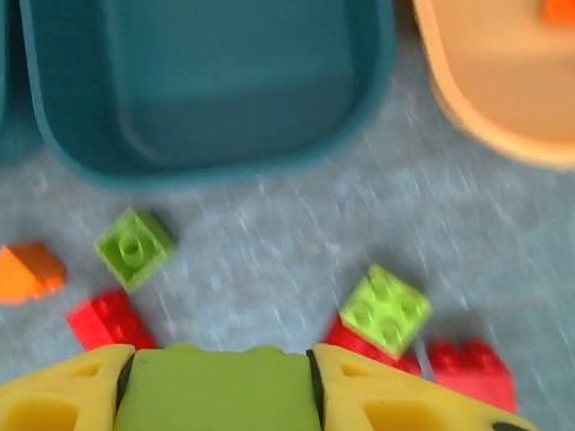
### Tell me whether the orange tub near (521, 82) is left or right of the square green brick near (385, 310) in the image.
Right.

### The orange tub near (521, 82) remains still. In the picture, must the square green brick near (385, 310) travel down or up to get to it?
Up.

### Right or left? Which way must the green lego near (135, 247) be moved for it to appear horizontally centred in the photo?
Right.

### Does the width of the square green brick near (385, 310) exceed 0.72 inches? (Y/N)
Y.

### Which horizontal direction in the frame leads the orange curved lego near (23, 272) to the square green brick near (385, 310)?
Right.

